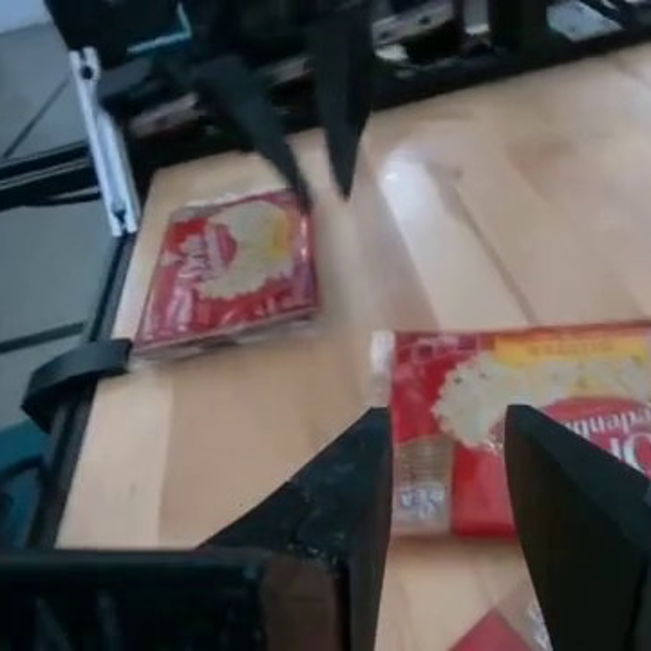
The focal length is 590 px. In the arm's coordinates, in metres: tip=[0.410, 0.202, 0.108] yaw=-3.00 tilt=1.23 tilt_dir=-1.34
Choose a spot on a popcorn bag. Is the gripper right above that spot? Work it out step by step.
Popcorn bag: pixel (632, 425)
Going straight down, the gripper lands at: (513, 649)
Error right in the picture ≈ 0.055 m
Error up in the picture ≈ 0.067 m
Picture right, in the arm's axes = (cos(yaw), sin(yaw)) = (cos(-3.00), sin(-3.00)) = (-0.990, -0.141)
Picture up, in the arm's axes = (-sin(yaw), cos(yaw)) = (0.141, -0.990)
Move = error right * picture right + error up * picture up = 0.055 * (-0.990, -0.141) + 0.067 * (0.141, -0.990) = (-0.045, -0.074) m
New position = tip + move = (0.410, 0.202) + (-0.045, -0.074) = (0.365, 0.128) m
Length of the move = sqrt((-0.045)^2 + (-0.074)^2) = 0.087 m
Lined up (within 0.02 m)? 0.087 >= 0.02, so no
